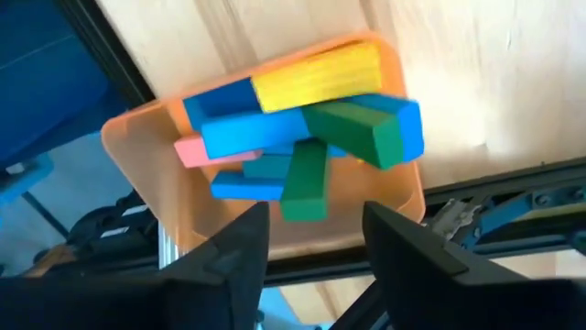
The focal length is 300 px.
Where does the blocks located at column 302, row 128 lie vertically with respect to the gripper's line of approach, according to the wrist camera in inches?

Up by 0.4 inches

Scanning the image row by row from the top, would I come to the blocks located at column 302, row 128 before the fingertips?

Yes

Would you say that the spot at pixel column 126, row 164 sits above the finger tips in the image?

Yes

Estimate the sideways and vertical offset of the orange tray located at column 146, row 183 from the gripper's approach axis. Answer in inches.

Left by 4.5 inches, down by 1.2 inches

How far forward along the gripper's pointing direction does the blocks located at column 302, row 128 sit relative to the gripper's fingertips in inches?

3.6 inches

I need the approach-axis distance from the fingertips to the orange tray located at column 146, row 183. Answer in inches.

3.9 inches

